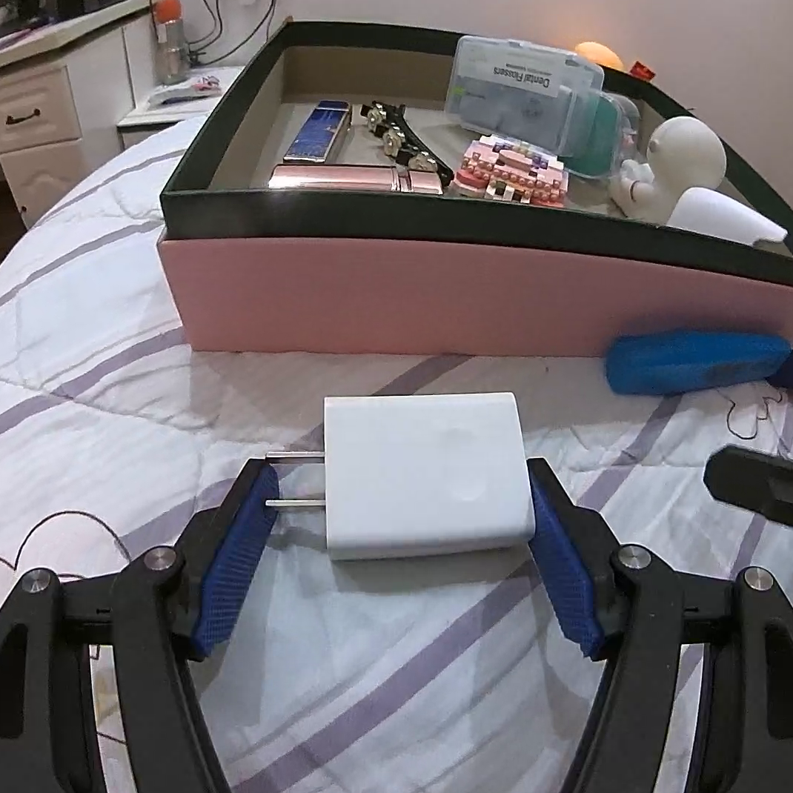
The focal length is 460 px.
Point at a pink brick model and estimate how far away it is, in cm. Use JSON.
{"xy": [514, 173], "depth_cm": 18.7}
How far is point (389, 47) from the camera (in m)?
0.263
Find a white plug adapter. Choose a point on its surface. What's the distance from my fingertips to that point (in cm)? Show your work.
Where the fingertips would meet: at (391, 468), depth ≈ 13.1 cm
White plug adapter: at (425, 473), depth ≈ 10.3 cm
Forward = object depth - fingertip depth = 10.3 - 13.1 = -2.8 cm
Right of the fingertips ≈ 0.8 cm
Down from the fingertips ≈ -0.6 cm
Distance = √(forward² + right² + down²) = √((-2.8)² + 0.8² + (-0.6)²) = 3.0 cm
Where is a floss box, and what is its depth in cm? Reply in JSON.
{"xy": [522, 91], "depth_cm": 21.3}
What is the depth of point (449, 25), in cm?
102.1
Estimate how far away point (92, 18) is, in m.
0.624
